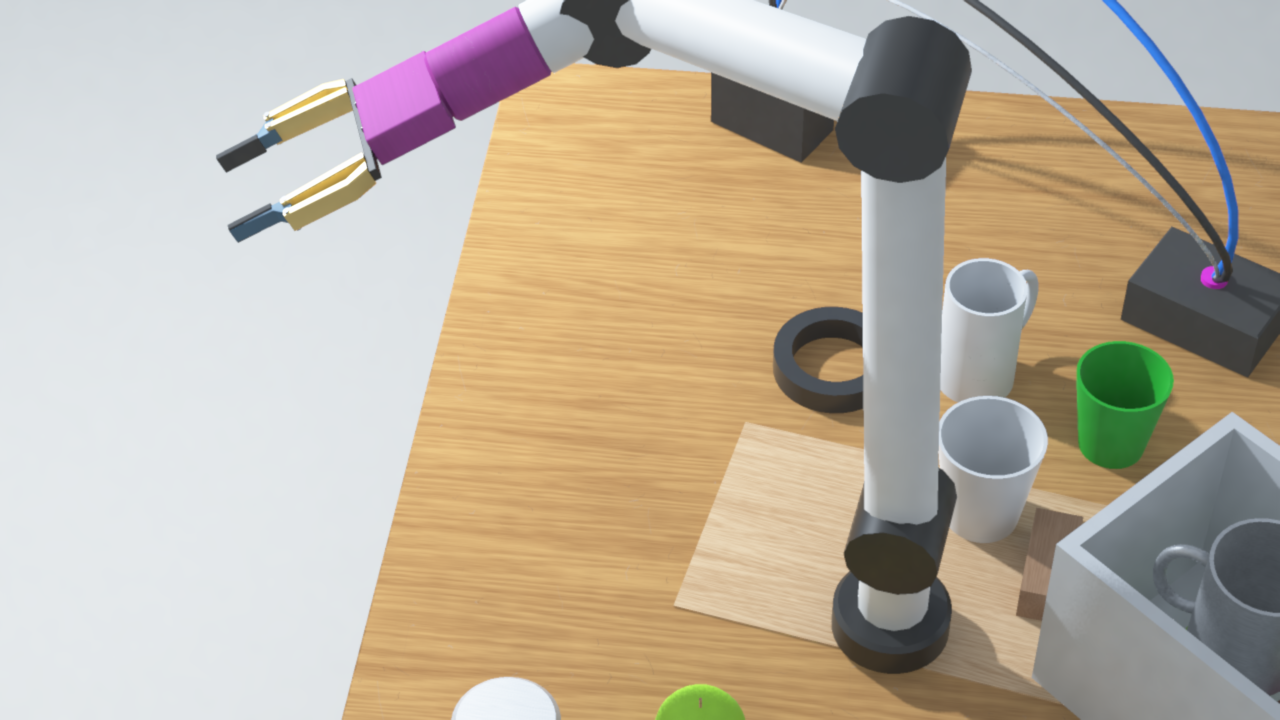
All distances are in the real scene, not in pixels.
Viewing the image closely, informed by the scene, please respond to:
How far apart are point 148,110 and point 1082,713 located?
2.290 m

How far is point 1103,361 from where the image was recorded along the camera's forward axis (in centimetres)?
197.0

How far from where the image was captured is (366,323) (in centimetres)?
334.1

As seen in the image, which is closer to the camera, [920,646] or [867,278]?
[867,278]

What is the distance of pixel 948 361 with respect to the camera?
2.011 metres

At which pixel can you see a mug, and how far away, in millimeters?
(1223,615), 1664 millimeters

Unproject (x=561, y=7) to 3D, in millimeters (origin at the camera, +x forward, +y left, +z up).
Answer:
(1661, 57, 254)

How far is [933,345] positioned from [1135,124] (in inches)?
30.54

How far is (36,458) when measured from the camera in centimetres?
317.4

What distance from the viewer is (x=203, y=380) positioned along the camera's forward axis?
3269 mm

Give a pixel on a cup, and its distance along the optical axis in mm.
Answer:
(1119,401), 1999 mm

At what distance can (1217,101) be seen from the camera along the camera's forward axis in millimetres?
3645

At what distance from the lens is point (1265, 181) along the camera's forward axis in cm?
222.4

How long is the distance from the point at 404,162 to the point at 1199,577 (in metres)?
1.938

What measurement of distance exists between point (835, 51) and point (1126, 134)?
507mm

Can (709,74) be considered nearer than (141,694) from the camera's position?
Yes

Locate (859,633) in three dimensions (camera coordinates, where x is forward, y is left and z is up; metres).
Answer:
(1.820, -0.173, -0.216)

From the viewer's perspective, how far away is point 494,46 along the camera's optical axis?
1.670 metres

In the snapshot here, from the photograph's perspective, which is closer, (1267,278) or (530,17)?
(530,17)
